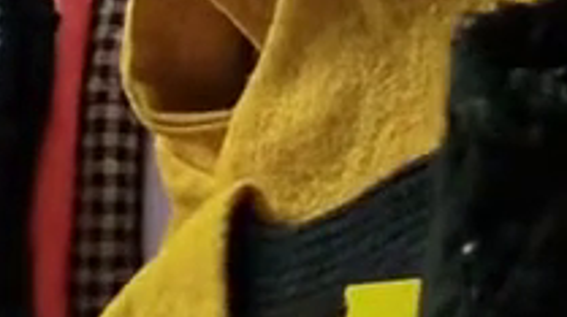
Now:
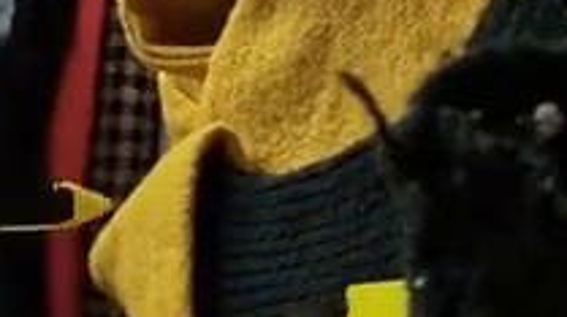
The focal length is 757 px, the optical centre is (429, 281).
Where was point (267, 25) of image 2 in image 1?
[292, 87]
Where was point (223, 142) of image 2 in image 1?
[251, 199]
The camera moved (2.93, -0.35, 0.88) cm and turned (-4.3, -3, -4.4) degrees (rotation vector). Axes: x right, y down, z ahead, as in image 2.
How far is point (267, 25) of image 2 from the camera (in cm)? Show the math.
In image 1: (292, 87)
Lens distortion: too large to triangulate
Depth ≈ 27.1 cm
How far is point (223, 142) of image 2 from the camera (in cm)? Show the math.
In image 1: (251, 199)
Lens distortion: too large to triangulate
Depth ≈ 28.3 cm
